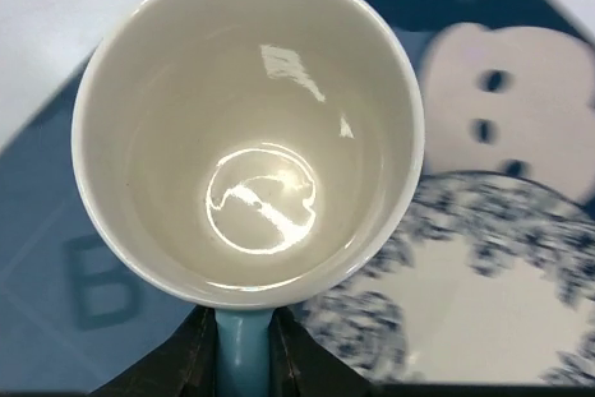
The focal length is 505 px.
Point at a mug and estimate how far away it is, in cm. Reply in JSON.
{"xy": [246, 126], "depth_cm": 15.5}
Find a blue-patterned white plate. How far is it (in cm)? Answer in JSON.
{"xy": [502, 305], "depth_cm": 31.6}
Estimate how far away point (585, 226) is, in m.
0.305
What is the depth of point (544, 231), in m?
0.312
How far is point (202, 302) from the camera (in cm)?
11.2
